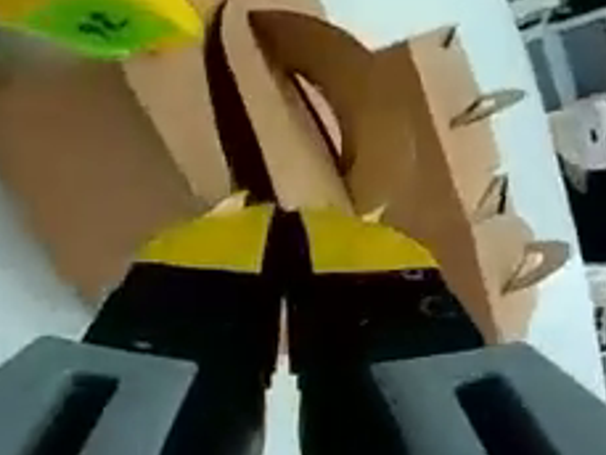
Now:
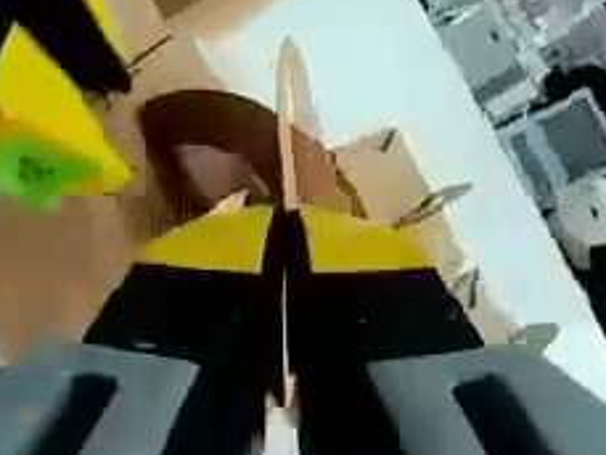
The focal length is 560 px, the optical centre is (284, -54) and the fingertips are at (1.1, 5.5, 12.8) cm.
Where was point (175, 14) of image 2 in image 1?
out of view
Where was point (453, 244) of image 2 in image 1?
[493, 147]
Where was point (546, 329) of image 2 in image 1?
[556, 247]
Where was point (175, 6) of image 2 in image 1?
out of view
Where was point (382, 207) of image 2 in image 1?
[440, 103]
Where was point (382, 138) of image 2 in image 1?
[444, 35]
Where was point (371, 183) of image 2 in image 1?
[435, 78]
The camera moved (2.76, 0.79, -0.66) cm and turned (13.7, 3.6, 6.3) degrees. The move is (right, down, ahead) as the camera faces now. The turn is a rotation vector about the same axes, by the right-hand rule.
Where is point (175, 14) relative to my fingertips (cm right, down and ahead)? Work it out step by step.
Match in image 1: out of view, so can't triangulate
Depth ≈ 29.9 cm
Right of the camera = (x - centre x) · depth / focal length = (175 - 284) · 29.9 / 560 = -5.8 cm
Down from the camera = (y - centre y) · depth / focal length = (14 - (-54)) · 29.9 / 560 = 3.6 cm
From the fingertips = (right, down, depth) - fingertips = (-5.8, 3.6, 29.9) - (1.1, 5.5, 12.8) = (-6.9, -1.9, 17.1) cm
Between the fingers? no
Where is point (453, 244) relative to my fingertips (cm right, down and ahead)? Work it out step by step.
Match in image 1: (493, 147)
Lens distortion: too large to triangulate
Depth ≈ 24.1 cm
Right of the camera ≈ 8.5 cm
Down from the camera ≈ 14.9 cm
From the fingertips = (right, down, depth) - fingertips = (8.5, 14.9, 24.1) - (1.1, 5.5, 12.8) = (7.4, 9.4, 11.3) cm
Between the fingers? no
